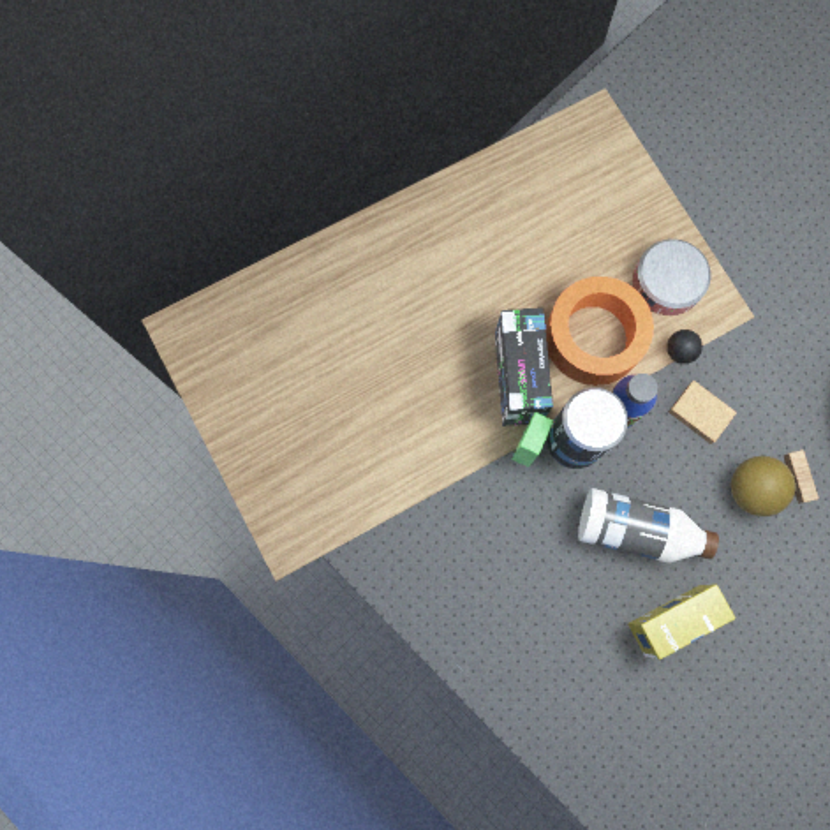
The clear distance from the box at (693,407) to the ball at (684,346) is 2.0 centimetres.
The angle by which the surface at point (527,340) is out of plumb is 90 deg.
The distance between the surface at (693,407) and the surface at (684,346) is 7.1 centimetres.
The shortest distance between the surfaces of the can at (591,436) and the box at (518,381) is 0.9 centimetres.
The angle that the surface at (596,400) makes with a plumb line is 89 deg.
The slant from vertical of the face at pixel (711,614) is 90 deg.
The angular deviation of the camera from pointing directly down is 12 deg.
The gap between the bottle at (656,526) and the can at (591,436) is 2.6 centimetres.
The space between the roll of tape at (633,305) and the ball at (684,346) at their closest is 2.4 centimetres.
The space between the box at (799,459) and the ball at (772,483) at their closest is 1.7 centimetres.
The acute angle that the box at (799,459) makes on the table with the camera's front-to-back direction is 11 deg.
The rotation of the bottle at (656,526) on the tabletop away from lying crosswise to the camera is 14 deg.
